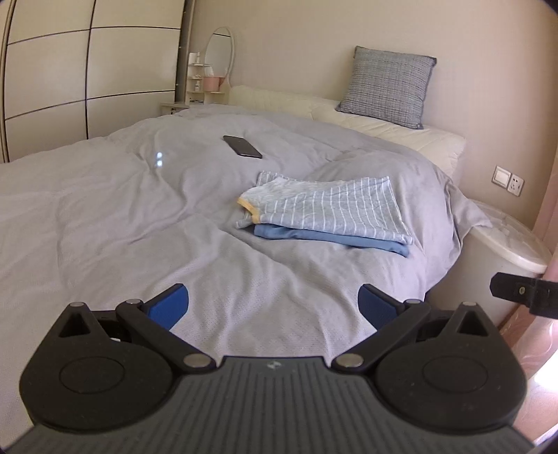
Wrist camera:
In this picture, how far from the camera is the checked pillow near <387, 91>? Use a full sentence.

In this image, the depth of the checked pillow near <387, 91> is roughly 0.968 m.

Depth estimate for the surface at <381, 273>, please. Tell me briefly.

The surface at <381, 273> sits 0.398 m from the camera.

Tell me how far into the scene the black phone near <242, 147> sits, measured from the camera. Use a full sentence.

The black phone near <242, 147> appears at a camera distance of 0.755 m.

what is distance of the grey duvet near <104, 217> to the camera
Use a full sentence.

The range from the camera to the grey duvet near <104, 217> is 0.476 m.

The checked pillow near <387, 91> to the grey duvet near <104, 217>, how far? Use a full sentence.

The estimated distance from the grey duvet near <104, 217> to the checked pillow near <387, 91> is 1.151 m.

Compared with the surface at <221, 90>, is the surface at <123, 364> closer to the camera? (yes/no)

yes

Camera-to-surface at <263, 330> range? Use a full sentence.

The camera is separated from the surface at <263, 330> by 0.283 m.

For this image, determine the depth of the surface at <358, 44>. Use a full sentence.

In camera coordinates, the surface at <358, 44> has a depth of 1.097 m.

